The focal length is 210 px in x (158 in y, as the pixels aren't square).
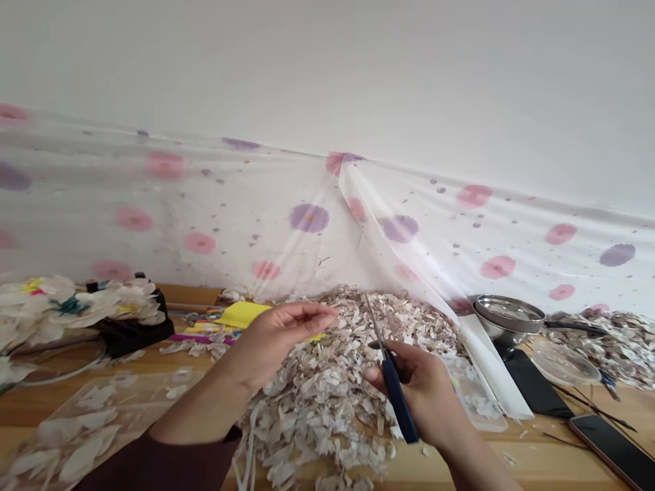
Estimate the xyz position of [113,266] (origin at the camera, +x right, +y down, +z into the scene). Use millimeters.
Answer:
(-567, 74, 670)

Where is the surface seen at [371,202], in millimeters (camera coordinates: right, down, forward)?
(102, -128, 474)

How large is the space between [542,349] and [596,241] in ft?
1.35

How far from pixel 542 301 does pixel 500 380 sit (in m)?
0.40

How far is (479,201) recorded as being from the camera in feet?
1.50

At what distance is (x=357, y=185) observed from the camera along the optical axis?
0.46m

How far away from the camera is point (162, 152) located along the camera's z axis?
19.13 inches

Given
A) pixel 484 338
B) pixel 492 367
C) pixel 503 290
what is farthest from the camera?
pixel 503 290

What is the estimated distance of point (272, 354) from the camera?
0.21 m

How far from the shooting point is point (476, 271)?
54.2cm

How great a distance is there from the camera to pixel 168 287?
2.129 ft

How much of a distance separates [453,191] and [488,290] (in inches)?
15.76

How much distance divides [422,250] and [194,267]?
61.2cm

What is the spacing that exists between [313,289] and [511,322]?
1.705ft

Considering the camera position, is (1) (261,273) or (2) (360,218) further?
(1) (261,273)

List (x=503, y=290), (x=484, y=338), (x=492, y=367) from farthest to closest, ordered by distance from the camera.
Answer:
(x=503, y=290) → (x=484, y=338) → (x=492, y=367)

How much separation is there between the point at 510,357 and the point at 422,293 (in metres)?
0.38

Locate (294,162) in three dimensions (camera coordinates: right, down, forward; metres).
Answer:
(-0.066, -0.234, 0.469)

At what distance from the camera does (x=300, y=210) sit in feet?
1.70

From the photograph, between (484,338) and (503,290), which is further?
(503,290)

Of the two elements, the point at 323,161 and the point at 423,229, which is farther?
the point at 423,229

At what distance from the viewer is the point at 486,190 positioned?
0.44 metres

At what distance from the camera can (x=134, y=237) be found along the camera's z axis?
60.8 centimetres
